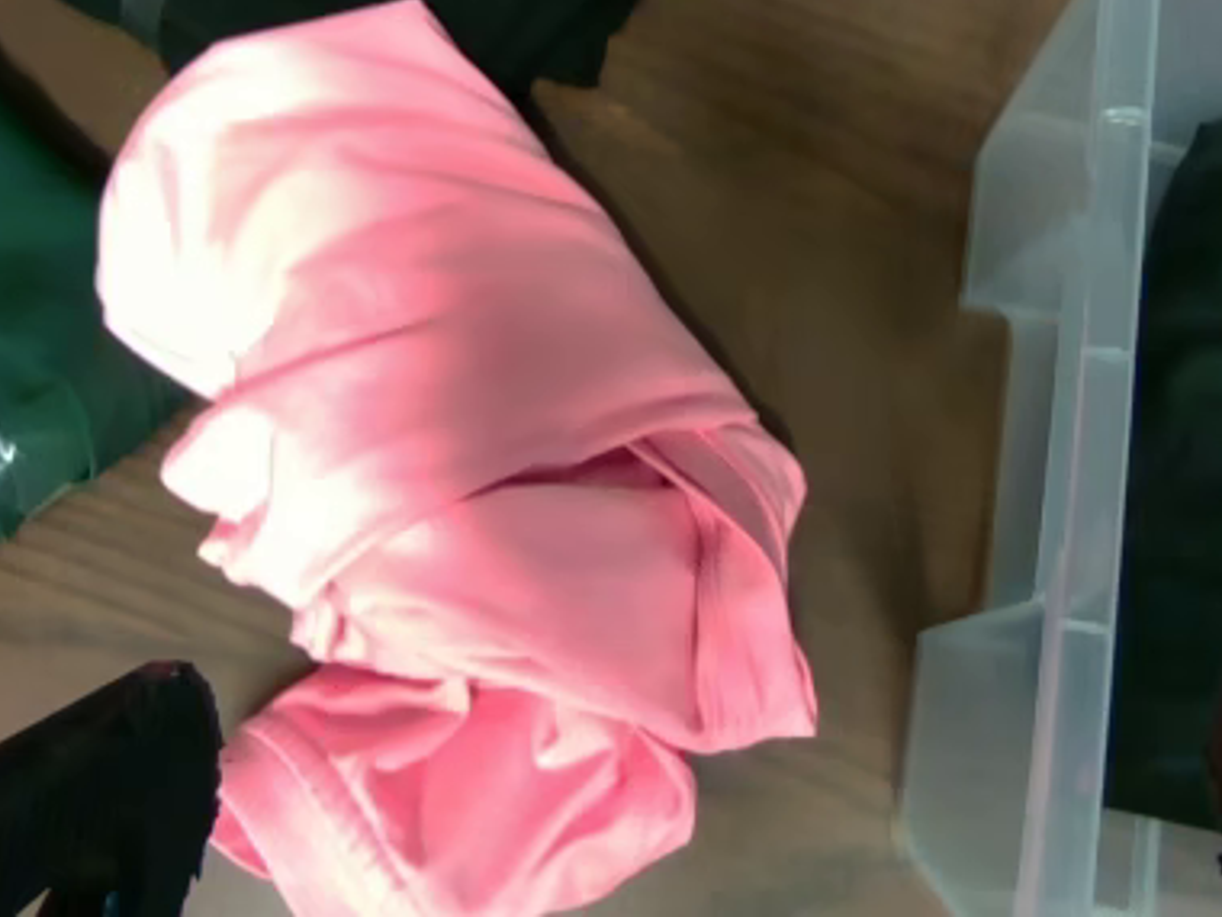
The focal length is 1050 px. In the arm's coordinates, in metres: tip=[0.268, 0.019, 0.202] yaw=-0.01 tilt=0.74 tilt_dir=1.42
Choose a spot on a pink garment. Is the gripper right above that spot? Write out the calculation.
Pink garment: pixel (480, 461)
Spot straight below the gripper: (602, 659)
Offset right in the image ≈ -0.030 m
Offset up in the image ≈ 0.045 m
Image right, in the arm's axes = (cos(yaw), sin(yaw)) = (cos(-0.01), sin(-0.01)) = (1.000, -0.010)
Image up, in the arm's axes = (-sin(yaw), cos(yaw)) = (0.010, 1.000)
Move = offset right · image right + offset up · image up = -0.030 · (1.000, -0.010) + 0.045 · (0.010, 1.000) = (-0.030, 0.045) m
Target = tip + move = (0.268, 0.019) + (-0.030, 0.045) = (0.238, 0.064) m
Length of the move = √((-0.030)² + 0.045²) = 0.054 m
Lined up (within 0.02 m)? 0.054 ≥ 0.02, so no
